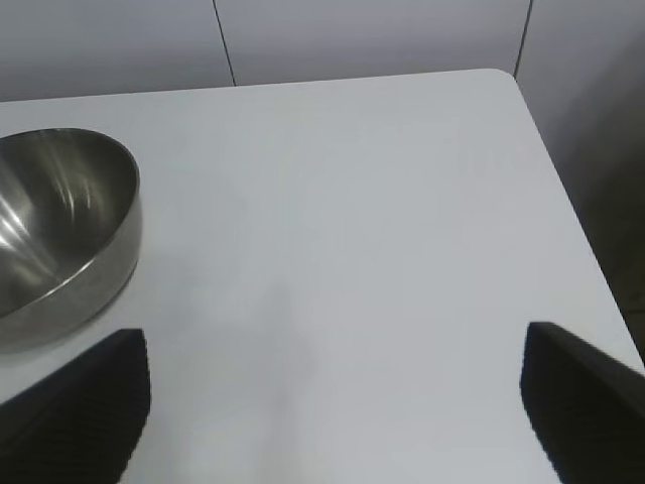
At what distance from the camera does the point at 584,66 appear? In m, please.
0.591 m.
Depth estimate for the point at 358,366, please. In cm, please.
34.6 cm.
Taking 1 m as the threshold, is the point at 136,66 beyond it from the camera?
Nope.
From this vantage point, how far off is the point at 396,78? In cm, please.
55.7 cm.
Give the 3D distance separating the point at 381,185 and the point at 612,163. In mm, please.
425 mm.
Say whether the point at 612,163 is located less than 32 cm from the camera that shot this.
Nope.
